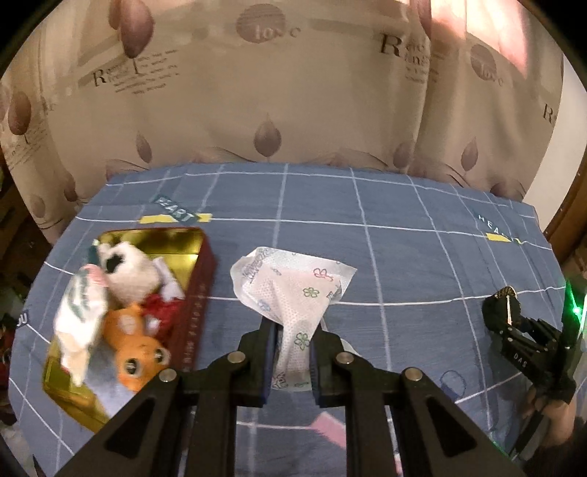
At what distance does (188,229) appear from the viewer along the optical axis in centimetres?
23.3

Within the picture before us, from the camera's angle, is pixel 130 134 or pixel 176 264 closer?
pixel 176 264

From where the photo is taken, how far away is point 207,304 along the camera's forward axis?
0.731 feet

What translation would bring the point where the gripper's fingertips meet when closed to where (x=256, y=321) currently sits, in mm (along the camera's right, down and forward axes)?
(-32, 32, 81)

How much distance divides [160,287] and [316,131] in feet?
1.153

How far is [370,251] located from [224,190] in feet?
0.810

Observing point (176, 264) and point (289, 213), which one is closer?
point (176, 264)

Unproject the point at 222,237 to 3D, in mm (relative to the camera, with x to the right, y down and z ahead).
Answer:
(-89, -20, 288)

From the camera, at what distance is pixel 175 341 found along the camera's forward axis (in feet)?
0.490

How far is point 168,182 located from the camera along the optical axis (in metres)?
0.379

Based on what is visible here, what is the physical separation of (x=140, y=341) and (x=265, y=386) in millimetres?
145

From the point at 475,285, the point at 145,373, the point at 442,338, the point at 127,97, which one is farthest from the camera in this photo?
the point at 127,97

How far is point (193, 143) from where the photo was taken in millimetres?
383

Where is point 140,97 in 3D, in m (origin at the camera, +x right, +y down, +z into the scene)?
(-0.285, -0.297, 0.283)

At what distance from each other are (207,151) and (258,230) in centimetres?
23.9

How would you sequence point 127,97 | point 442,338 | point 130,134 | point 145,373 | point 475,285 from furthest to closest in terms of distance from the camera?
point 130,134
point 127,97
point 475,285
point 442,338
point 145,373

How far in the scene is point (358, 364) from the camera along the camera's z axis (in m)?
0.073

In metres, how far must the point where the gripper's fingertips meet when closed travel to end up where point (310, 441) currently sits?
0.120

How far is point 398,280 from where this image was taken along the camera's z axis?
24.4cm

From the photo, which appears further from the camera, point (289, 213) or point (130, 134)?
point (130, 134)

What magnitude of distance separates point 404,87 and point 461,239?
262 millimetres

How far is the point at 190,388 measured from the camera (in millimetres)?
63

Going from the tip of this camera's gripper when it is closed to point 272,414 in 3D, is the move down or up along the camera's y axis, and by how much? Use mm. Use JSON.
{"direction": "down", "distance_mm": 99}

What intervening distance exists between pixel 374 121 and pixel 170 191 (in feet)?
1.279

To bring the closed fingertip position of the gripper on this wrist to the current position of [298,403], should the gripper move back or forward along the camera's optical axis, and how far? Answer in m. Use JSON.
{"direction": "forward", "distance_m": 0.029}

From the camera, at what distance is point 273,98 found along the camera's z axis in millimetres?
316

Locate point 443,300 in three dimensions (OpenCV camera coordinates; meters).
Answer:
(0.187, 0.057, 0.223)
